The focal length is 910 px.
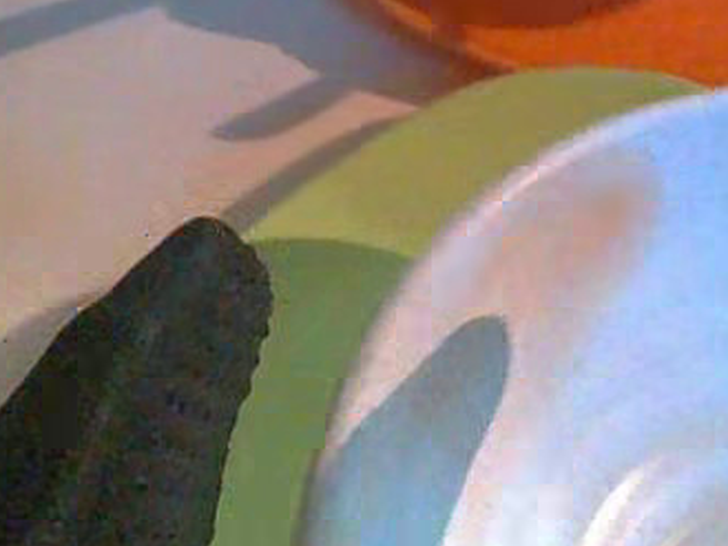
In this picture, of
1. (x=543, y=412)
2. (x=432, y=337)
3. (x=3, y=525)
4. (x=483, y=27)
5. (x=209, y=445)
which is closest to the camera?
(x=3, y=525)

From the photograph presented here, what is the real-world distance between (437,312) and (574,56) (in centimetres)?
15.3

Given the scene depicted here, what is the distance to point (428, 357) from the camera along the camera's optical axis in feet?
0.381

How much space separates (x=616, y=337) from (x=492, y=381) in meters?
0.026

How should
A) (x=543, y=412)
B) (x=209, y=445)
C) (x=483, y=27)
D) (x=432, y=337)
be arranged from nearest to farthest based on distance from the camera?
1. (x=209, y=445)
2. (x=432, y=337)
3. (x=543, y=412)
4. (x=483, y=27)

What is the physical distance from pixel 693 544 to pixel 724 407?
0.075 ft

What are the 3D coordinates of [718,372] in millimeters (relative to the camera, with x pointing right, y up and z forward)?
(59, -17, 149)

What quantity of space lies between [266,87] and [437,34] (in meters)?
0.050

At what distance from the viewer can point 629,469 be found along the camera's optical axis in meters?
0.147

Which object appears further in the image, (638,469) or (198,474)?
(638,469)

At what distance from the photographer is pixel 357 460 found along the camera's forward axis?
104 millimetres

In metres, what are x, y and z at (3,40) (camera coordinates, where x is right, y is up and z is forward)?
(-0.104, 0.067, 0.265)

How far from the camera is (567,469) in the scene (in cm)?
14.2

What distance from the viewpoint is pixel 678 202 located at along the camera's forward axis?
0.448 ft

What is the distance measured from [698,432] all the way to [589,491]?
2.3 centimetres

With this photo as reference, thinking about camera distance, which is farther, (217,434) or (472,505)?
(472,505)

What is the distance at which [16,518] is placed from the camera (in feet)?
0.211

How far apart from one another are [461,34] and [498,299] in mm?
130

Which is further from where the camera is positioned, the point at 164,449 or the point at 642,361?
the point at 642,361

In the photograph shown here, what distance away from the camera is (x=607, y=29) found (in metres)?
0.255

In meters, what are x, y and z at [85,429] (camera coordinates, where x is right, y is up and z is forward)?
(-0.021, -0.012, 0.070)

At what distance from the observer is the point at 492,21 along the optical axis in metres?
0.249

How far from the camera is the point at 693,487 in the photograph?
15.0 cm
